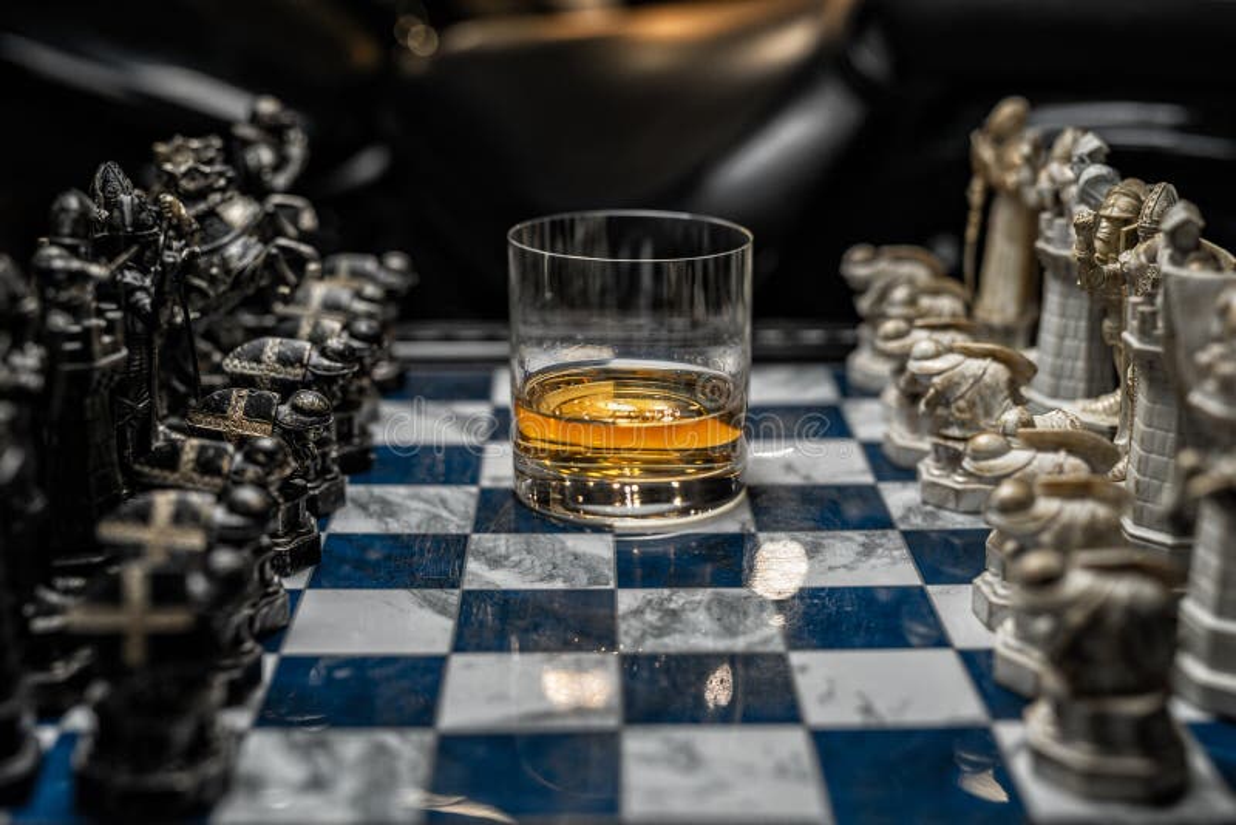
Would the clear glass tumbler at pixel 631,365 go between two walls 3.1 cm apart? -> no
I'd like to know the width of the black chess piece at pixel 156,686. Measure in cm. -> 4.1 cm
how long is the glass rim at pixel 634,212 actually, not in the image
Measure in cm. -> 7.8 cm
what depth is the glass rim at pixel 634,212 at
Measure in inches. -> 29.8 in
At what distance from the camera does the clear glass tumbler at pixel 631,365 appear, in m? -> 0.736 m
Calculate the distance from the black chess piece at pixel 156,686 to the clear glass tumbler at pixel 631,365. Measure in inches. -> 8.9 in
